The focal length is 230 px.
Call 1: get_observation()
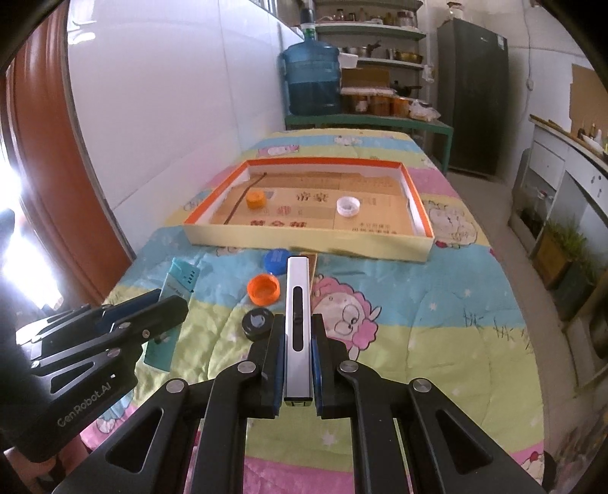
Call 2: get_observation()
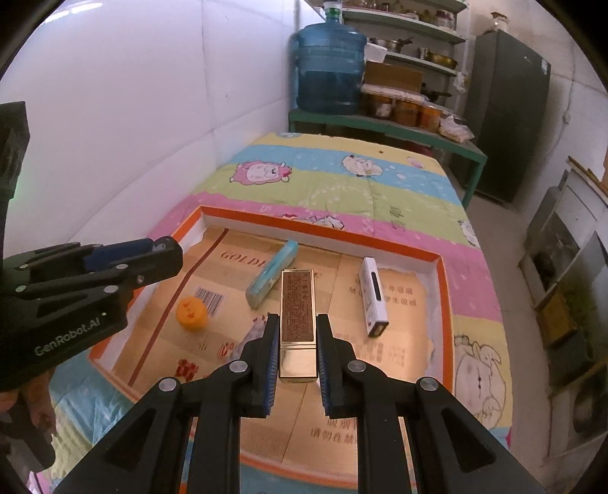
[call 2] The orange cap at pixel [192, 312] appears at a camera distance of 19.1 cm.
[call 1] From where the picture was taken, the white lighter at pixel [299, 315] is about 10.9 cm away.
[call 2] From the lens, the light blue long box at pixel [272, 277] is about 21.4 cm away.
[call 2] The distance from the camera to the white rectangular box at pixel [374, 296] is 19.5 cm.
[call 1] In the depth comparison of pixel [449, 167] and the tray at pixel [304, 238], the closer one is the tray at pixel [304, 238].
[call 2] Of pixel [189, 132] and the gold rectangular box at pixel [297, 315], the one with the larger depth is pixel [189, 132].
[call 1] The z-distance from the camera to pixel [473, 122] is 132.0 cm.
